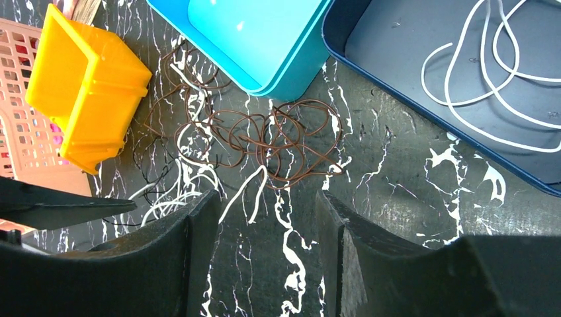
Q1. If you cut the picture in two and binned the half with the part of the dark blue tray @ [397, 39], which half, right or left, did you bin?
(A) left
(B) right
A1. (B)

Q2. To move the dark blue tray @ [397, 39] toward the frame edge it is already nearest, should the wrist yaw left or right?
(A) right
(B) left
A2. (B)

